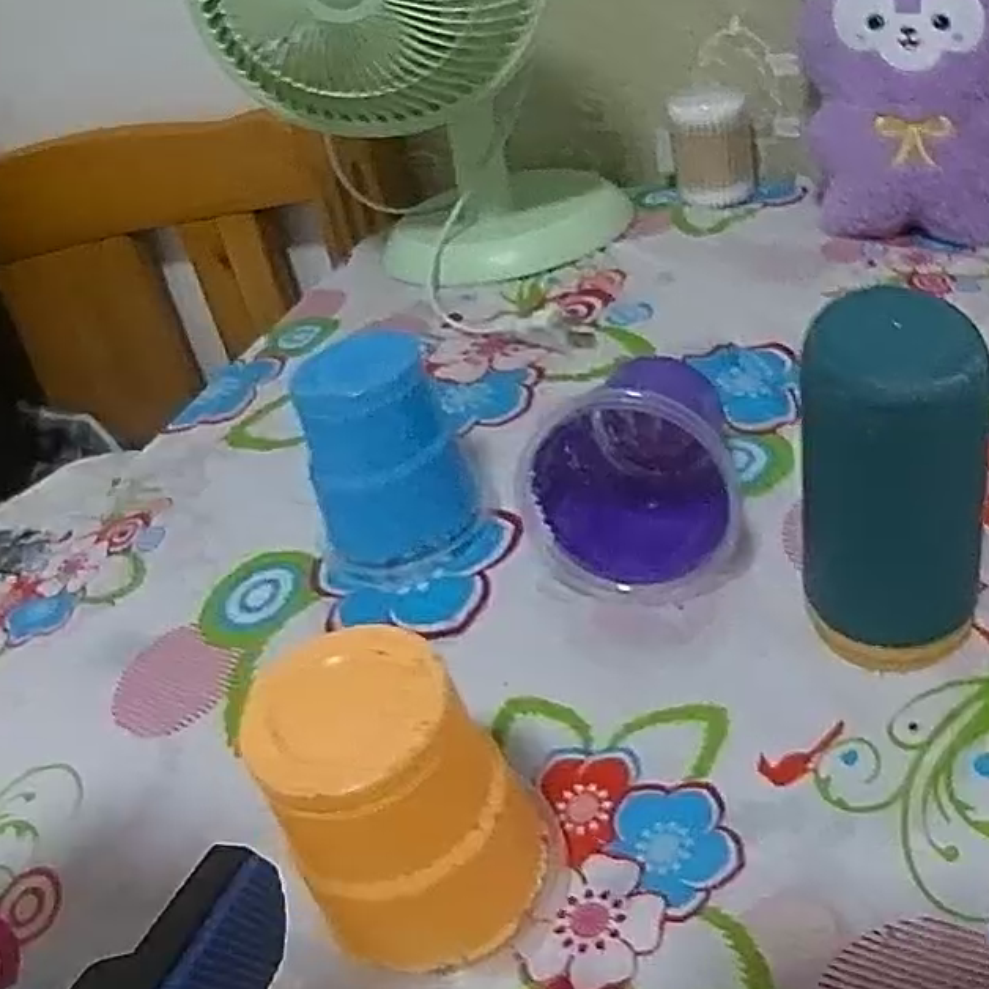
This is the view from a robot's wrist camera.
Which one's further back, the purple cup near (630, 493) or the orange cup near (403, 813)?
the purple cup

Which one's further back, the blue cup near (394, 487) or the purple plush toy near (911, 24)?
the purple plush toy

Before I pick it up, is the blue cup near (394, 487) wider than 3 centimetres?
yes

